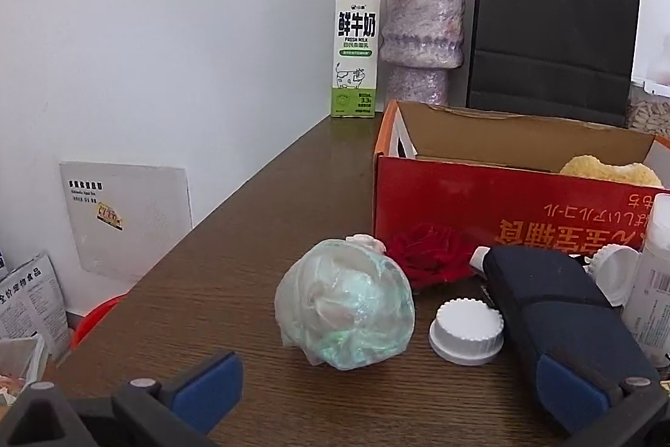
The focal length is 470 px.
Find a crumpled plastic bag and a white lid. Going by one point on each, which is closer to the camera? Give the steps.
Crumpled plastic bag: at (345, 303), depth ≈ 19.6 cm
White lid: at (466, 331), depth ≈ 23.1 cm
Comparison: 19.6 < 23.1
Answer: crumpled plastic bag
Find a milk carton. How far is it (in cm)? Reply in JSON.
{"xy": [355, 49], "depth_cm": 69.2}
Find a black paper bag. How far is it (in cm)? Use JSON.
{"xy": [552, 30], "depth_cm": 62.6}
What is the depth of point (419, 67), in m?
0.677
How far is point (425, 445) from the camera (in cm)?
18.5
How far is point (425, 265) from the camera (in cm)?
27.4
